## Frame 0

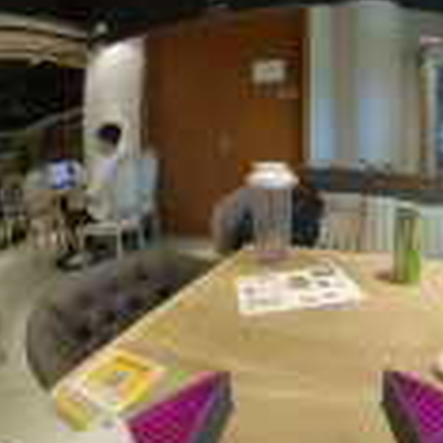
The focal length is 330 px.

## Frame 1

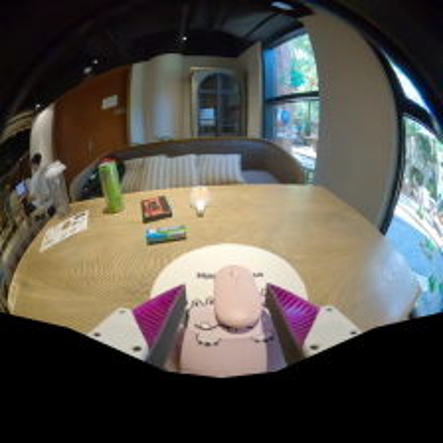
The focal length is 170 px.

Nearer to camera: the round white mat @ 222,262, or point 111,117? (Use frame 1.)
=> the round white mat @ 222,262
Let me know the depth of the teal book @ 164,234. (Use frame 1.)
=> 1.1 ft
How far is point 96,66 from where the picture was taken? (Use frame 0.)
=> 12.5 ft
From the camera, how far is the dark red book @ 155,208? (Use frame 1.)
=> 1.4 ft
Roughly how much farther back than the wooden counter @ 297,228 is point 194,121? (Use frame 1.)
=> 5.9 ft
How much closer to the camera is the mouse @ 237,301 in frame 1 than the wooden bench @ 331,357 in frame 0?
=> 0.6 ft
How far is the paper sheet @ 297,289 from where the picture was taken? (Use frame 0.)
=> 1.9 ft
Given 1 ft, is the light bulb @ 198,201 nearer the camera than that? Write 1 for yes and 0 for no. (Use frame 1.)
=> 0
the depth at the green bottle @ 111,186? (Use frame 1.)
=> 1.4 ft
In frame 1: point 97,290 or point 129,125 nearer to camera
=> point 97,290
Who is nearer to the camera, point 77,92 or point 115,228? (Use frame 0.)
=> point 115,228
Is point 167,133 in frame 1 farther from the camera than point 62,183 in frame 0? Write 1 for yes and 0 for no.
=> 0
